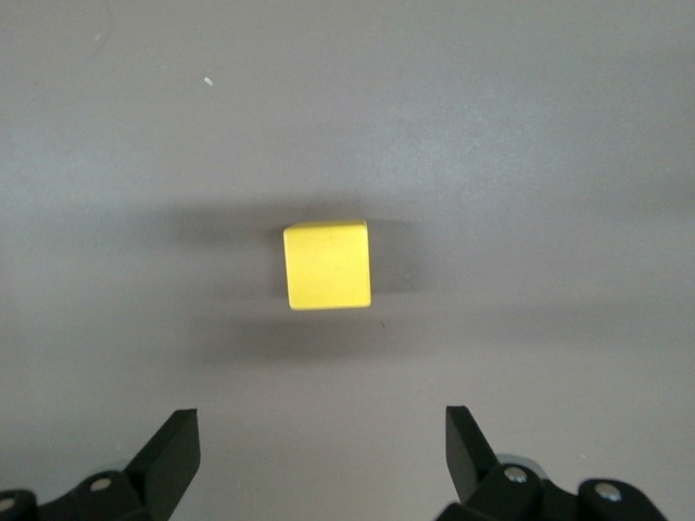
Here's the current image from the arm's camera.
Give the distance from the end effector fingertips to the block at (328, 266).
A) 0.05m B) 0.02m C) 0.10m D) 0.03m
Answer:
C) 0.10m
